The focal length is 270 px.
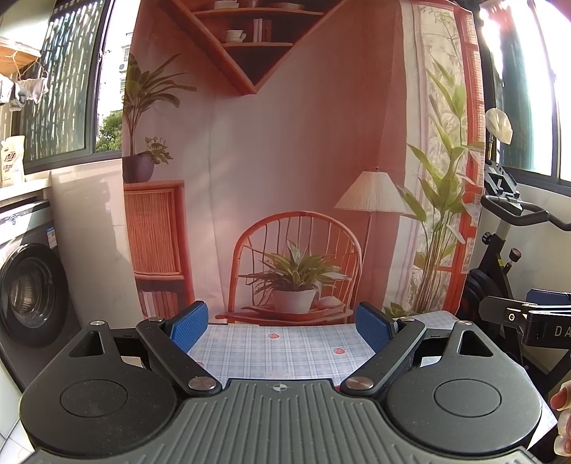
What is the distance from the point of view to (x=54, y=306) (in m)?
0.950

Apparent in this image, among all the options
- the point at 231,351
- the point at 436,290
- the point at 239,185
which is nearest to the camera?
the point at 231,351

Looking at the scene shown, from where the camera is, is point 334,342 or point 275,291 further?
point 275,291

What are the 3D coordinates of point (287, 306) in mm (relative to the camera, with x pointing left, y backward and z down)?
(-24, -853, 212)

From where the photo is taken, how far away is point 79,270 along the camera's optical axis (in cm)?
113.4

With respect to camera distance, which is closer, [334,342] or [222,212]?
[334,342]

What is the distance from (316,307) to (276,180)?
0.435 m

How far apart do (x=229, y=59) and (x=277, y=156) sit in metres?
0.323

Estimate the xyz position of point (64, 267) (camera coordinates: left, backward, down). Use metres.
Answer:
(1.188, -1.119, 0.148)

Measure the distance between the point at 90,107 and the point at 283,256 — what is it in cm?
126.4

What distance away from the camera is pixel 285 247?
31.18 inches

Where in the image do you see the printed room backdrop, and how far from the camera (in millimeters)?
(285,160), 715 millimeters

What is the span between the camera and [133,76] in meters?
0.596

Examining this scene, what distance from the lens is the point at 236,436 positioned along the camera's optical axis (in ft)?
0.140

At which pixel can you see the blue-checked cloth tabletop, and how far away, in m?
[285, 350], 0.649 m

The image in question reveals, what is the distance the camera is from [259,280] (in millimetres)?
821

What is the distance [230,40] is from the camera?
0.593 m

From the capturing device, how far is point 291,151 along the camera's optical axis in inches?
27.84

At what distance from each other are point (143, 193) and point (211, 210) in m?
0.213
